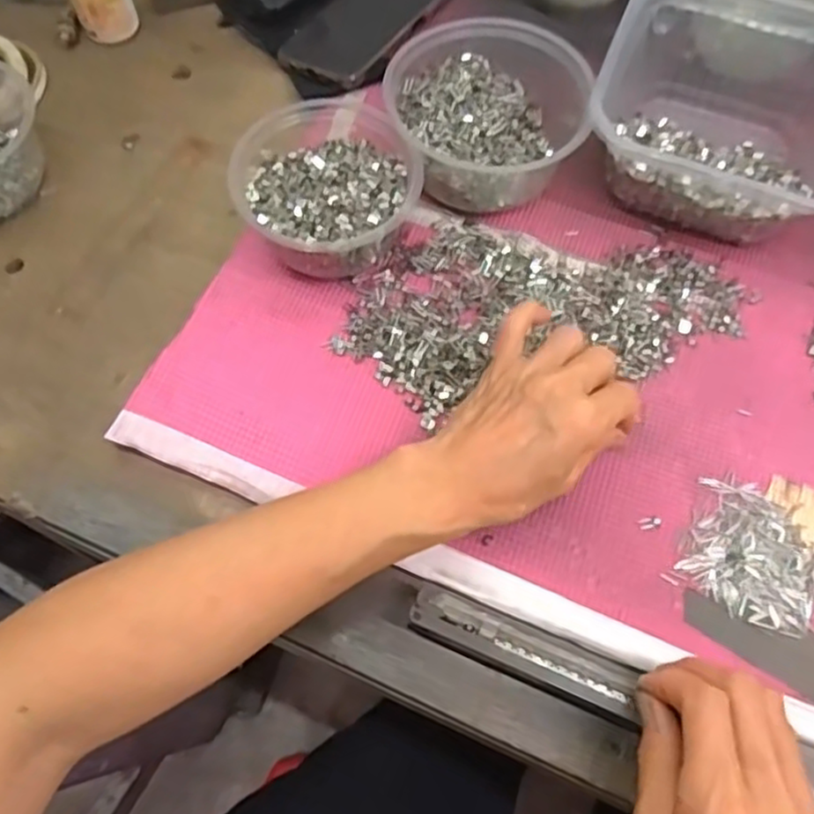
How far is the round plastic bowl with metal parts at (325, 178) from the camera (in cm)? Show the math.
Opposite edges: (227, 186), (422, 186)
True size ~ 12.7 cm
Size in pixels = 422 - 227 = 195 px
Focal length ~ 710 px
Distance = focal length * true size / size in pixels = 710 * 12.7 / 195 = 46.2 cm
